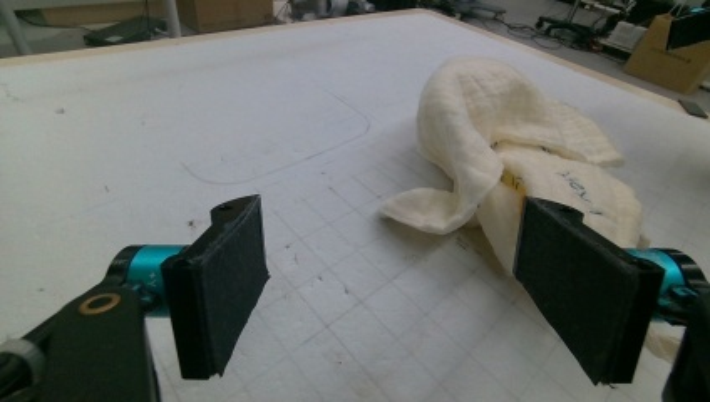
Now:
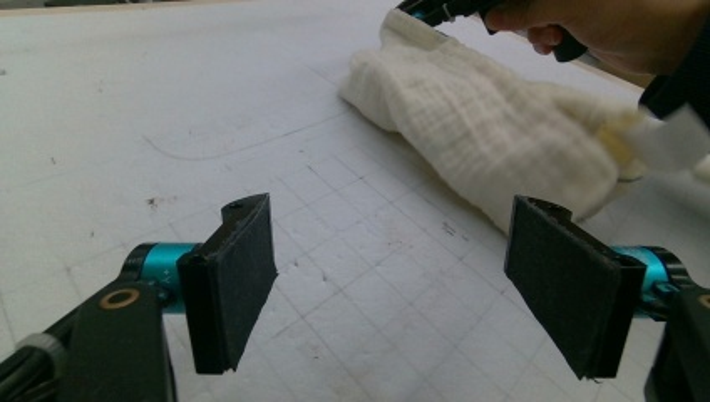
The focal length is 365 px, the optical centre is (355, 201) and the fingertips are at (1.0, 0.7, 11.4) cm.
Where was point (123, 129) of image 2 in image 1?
[163, 158]
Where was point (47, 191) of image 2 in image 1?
[103, 216]
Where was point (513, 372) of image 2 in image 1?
[523, 378]
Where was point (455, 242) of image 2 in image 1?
[468, 256]
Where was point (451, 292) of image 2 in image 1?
[464, 303]
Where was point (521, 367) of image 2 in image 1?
[531, 373]
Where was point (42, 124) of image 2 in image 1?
[96, 156]
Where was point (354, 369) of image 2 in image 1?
[374, 373]
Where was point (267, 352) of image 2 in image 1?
[296, 358]
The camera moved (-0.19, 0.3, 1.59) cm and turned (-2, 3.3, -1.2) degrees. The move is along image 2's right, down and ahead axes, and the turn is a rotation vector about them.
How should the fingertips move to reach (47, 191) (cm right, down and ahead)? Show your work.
Match in image 1: (103, 216)
Lens distortion: small
Corrected for the turn = (103, 216) rotated by (2, -3.3, 1.2) degrees = (71, 198)
Parallax in x = 71 − 47 = 24 px
Pixels from centre = 71 − 355 = -284 px
Depth = (focal length × move right − pixels from centre × move ahead) ÷ parallax = (365 × (-0.19) − (-284) × 1.59) ÷ 24 = (-69.35 − (-451.56)) ÷ 24 = 382.21 ÷ 24 = 15.9 cm
Right of the camera ≈ -13.6 cm
Down from the camera ≈ -0.4 cm
Offset = (right, down, depth) − fingertips = (-13.6, -0.4, 15.9) − (1.0, 0.7, 11.4) = (-14.6, -1.1, 4.5) cm
Would the fingertips close on that exact spot? no
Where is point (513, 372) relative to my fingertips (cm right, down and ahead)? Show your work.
Match in image 1: (523, 378)
Lens distortion: small
Corrected for the turn = (523, 378) rotated by (2, -3.3, 1.2) degrees = (492, 362)
Parallax in x = 492 − 513 = -21 px
Pixels from centre = 492 − 355 = 137 px
Depth = (focal length × move right − pixels from centre × move ahead) ÷ parallax = (365 × (-0.19) − 137 × 1.59) ÷ (-21) = (-69.35 − 217.83) ÷ (-21) = -287.18 ÷ (-21) = 13.7 cm
Right of the camera = (x − centre x) × depth ÷ focal length = (513 − 355) × 13.7 ÷ 365 = 5.9 cm
Down from the camera = (y − centre y) × depth ÷ focal length = (372 − 201) × 13.7 ÷ 365 = 6.4 cm
Offset = (right, down, depth) − fingertips = (5.9, 6.4, 13.7) − (1.0, 0.7, 11.4) = (4.9, 5.7, 2.3) cm
Would the fingertips close on that exact spot? no
